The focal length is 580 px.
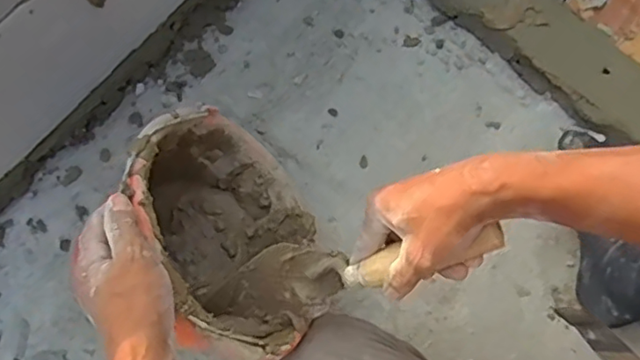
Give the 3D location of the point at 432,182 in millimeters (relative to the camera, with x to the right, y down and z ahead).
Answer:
(82, 2, 426)

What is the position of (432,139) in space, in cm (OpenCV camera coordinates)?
(14.4, -5.1, 74.8)

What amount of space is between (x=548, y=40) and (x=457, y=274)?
41.2 centimetres

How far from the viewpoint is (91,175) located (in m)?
0.718

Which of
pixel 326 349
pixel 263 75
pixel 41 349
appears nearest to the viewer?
pixel 326 349

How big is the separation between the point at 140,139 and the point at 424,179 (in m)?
0.240

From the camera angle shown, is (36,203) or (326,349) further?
(36,203)

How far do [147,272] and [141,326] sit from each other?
37mm

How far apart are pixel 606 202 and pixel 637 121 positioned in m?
0.418

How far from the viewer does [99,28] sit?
0.691m

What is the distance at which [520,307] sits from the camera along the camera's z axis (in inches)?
27.71

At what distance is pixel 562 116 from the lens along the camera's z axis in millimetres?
745

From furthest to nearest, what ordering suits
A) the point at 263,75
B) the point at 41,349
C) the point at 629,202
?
1. the point at 263,75
2. the point at 41,349
3. the point at 629,202

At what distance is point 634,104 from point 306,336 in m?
0.493

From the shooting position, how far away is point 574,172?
1.220 feet

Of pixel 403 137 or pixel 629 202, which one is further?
pixel 403 137

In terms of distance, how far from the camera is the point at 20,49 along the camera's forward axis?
2.144ft

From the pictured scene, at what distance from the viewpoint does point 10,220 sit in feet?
2.323

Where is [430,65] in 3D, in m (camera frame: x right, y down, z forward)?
(0.144, -0.149, 0.767)

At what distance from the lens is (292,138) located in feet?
2.437

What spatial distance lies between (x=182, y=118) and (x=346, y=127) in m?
0.255

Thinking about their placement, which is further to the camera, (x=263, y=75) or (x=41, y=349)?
(x=263, y=75)

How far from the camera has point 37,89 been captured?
0.678 m
